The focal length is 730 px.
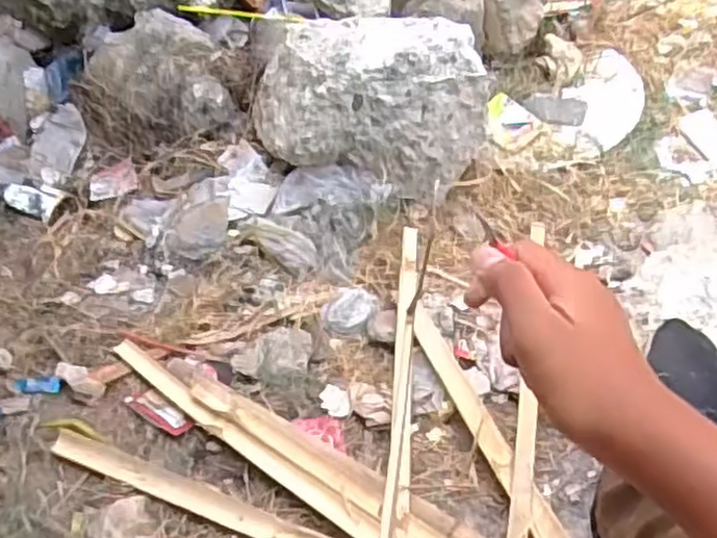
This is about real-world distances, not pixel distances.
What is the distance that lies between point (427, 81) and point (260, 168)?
0.32 meters

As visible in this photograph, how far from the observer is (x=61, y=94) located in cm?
126.8

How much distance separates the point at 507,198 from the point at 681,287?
1.009 feet

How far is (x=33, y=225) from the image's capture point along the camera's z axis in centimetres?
110.8

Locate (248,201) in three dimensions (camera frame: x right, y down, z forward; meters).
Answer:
(-0.164, -0.101, 1.091)

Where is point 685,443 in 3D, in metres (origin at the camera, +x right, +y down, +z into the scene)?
(0.140, 0.075, 0.308)

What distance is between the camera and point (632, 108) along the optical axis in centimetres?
118.8

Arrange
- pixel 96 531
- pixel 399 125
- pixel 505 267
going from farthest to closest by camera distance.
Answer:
pixel 399 125, pixel 96 531, pixel 505 267

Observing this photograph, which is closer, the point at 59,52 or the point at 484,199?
the point at 484,199

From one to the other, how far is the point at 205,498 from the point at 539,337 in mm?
570

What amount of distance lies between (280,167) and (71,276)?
341 mm

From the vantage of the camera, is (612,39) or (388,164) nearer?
(388,164)

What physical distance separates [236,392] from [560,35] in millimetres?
868

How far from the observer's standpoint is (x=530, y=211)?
1076 mm

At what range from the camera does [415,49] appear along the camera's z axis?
96.8 centimetres

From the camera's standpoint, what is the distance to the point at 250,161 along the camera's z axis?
114.6 cm

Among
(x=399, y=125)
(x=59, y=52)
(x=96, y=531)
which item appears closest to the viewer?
(x=96, y=531)

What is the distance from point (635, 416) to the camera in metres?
0.32

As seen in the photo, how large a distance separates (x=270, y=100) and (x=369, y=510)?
2.100ft

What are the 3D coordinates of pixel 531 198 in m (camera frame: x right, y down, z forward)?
(0.259, -0.106, 1.090)

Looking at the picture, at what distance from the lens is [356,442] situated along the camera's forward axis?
2.801ft

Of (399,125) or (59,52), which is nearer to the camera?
(399,125)

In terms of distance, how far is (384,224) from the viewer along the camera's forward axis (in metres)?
1.04
